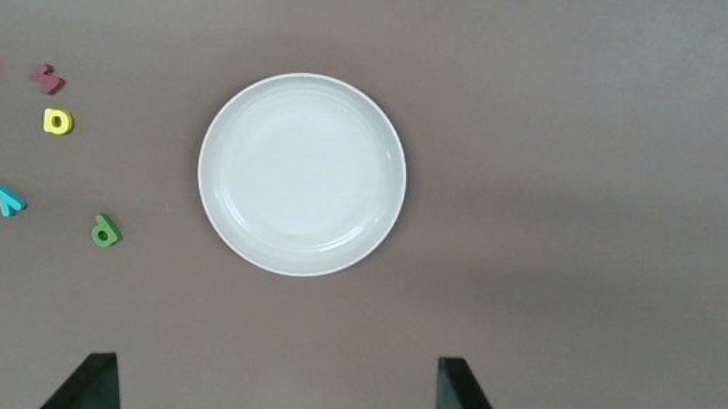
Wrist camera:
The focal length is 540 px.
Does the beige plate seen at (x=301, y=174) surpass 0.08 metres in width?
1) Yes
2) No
1
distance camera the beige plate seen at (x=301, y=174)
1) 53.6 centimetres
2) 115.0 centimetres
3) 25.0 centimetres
1
